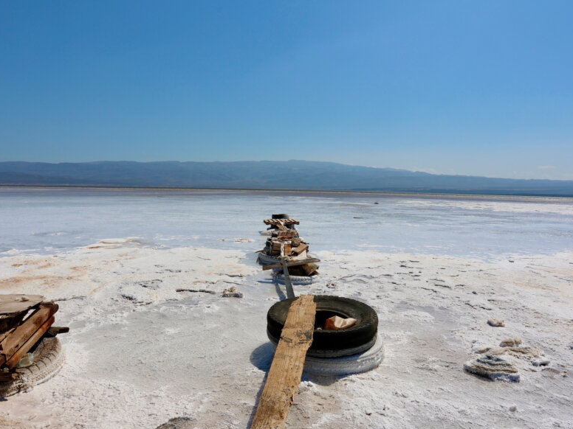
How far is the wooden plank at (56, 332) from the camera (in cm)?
399.2
